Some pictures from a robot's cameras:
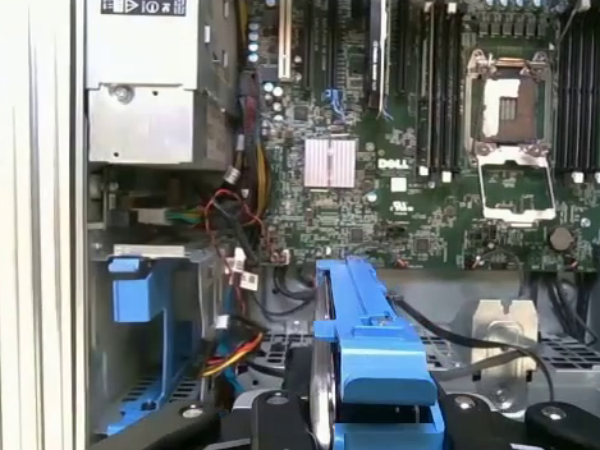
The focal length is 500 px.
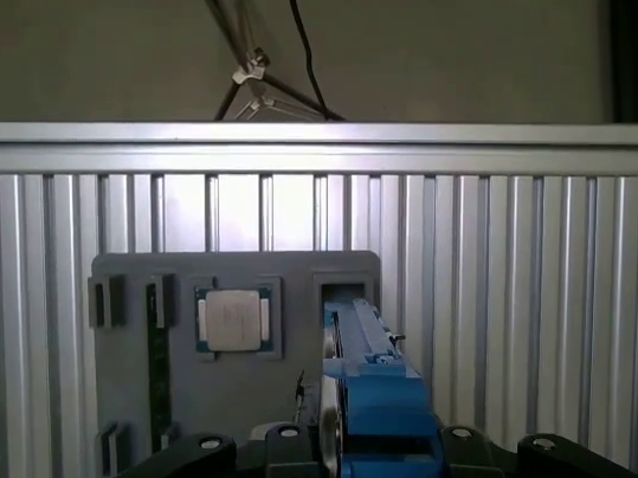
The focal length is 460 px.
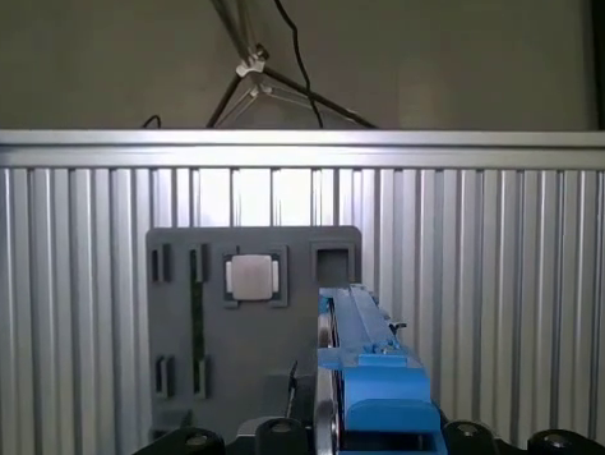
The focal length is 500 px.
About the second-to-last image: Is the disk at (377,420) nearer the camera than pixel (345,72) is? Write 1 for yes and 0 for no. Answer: 1
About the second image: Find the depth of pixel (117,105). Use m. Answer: approx. 1.127m
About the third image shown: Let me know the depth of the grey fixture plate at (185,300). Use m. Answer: approx. 0.482m
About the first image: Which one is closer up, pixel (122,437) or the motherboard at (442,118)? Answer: pixel (122,437)
